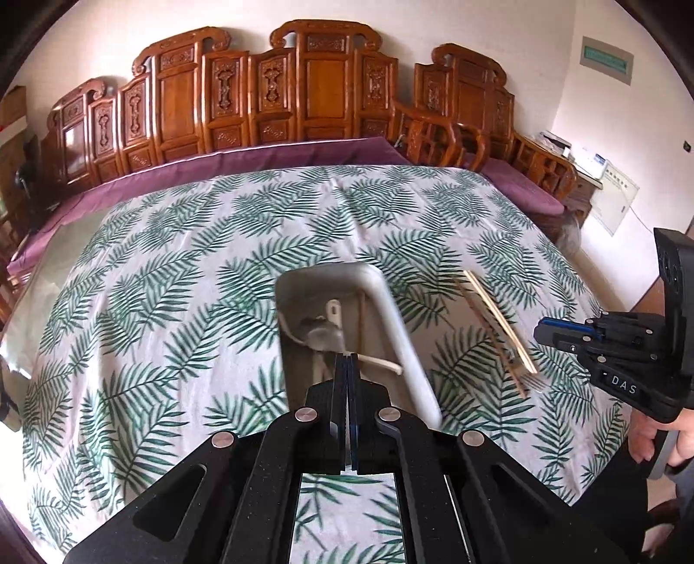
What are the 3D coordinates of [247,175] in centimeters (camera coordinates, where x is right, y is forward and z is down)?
(-23.8, 56.3, -28.6)

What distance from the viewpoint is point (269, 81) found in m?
0.879

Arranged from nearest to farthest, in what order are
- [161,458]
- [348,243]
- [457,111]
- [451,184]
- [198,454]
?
[198,454]
[161,458]
[348,243]
[451,184]
[457,111]

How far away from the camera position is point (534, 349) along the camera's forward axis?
0.309 metres

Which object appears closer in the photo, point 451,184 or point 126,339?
point 126,339

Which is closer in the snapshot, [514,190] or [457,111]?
[514,190]

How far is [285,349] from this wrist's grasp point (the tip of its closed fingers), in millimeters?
156

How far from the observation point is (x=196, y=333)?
11.37 inches

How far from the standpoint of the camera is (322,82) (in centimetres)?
93.2

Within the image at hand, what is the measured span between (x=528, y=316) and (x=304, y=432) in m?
0.408

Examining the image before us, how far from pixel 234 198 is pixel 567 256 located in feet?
6.444

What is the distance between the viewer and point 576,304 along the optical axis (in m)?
0.379

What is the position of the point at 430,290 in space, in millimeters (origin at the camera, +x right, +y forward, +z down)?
(119, 366, -8)

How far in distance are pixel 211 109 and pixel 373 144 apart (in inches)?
30.66

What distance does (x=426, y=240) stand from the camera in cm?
44.3

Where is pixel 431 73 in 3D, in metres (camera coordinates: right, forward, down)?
(0.439, 0.968, -1.147)

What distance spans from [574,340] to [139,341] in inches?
18.07

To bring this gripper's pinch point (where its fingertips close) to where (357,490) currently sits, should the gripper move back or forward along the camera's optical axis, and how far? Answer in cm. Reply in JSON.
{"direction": "forward", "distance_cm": 6.6}

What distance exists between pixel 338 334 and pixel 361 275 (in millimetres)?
75

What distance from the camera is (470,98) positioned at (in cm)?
106.5

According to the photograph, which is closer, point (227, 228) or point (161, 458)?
point (161, 458)

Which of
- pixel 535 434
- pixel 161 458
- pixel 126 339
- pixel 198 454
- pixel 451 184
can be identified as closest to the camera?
pixel 198 454

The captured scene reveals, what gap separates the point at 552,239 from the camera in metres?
1.088

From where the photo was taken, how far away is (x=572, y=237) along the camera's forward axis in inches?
51.24

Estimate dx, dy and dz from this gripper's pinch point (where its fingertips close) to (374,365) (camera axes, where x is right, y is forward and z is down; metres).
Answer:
(0.030, 0.149, 0.041)

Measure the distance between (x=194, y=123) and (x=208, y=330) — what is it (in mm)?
1162

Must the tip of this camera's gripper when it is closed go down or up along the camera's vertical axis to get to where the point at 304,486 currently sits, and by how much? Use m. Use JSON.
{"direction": "down", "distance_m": 0.139}
